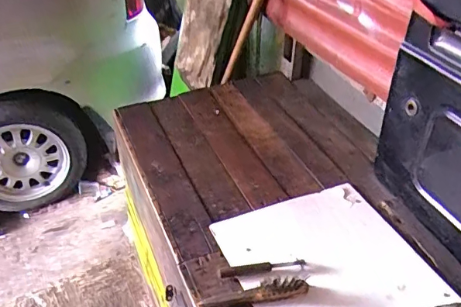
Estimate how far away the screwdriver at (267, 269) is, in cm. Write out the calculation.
Opposite edges: (219, 274), (305, 262)
True span across the line of sight ≈ 17.4 cm
Span in the image = √((305 - 219)² + (274 - 262)²) = 87 px
Focal length ≈ 460 px
Distance from the camera = focal length × true span / span in the image = 460 × 17.4 / 87 = 92.0 cm
